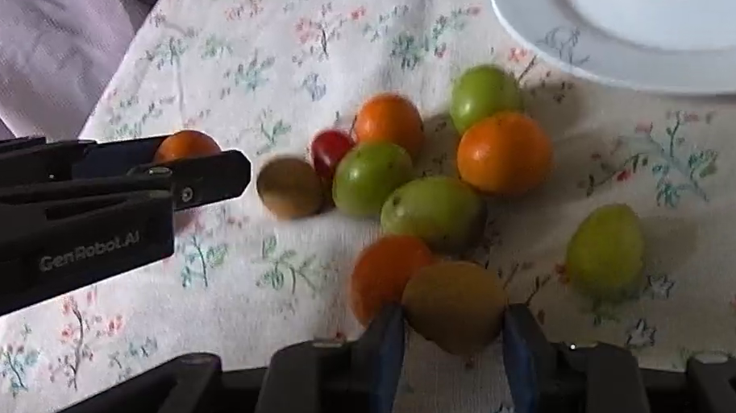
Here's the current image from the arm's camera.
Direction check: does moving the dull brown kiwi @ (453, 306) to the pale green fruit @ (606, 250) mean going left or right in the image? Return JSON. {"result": "right"}
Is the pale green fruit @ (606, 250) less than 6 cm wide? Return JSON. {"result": true}
